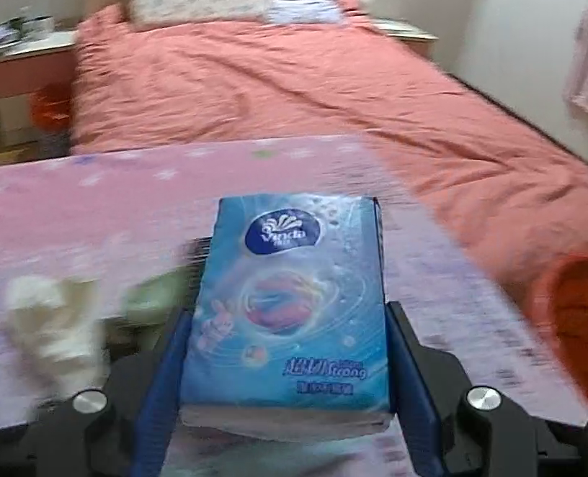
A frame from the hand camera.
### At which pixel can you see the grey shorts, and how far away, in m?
The camera can't see the grey shorts from here.

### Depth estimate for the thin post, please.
I don't see a thin post.

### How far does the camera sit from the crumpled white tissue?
Somewhere near 0.25m.

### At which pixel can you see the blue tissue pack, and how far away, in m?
(x=291, y=258), 0.12m

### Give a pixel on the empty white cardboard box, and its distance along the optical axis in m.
The camera can't see the empty white cardboard box from here.

